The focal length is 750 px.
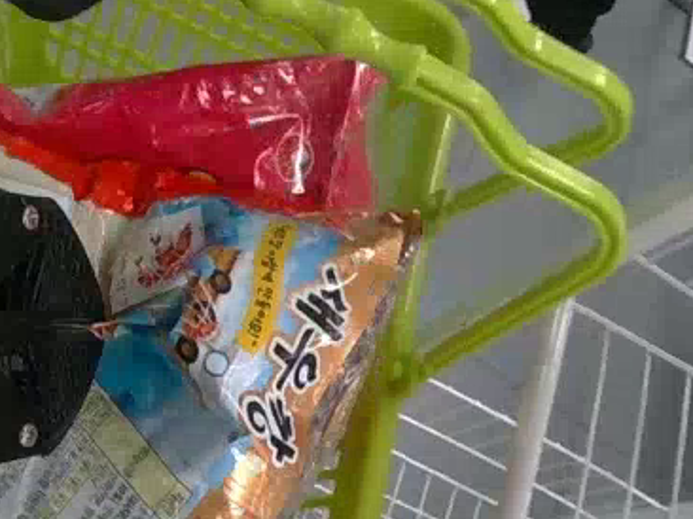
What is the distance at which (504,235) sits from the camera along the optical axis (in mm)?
1683

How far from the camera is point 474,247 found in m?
1.638

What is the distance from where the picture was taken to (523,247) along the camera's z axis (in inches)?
66.57

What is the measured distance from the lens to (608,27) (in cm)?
208.6

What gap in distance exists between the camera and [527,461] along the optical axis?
0.935 ft

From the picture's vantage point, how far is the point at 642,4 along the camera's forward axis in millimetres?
2184

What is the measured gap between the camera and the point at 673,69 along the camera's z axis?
2.127 meters

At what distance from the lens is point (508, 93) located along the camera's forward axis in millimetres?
1897
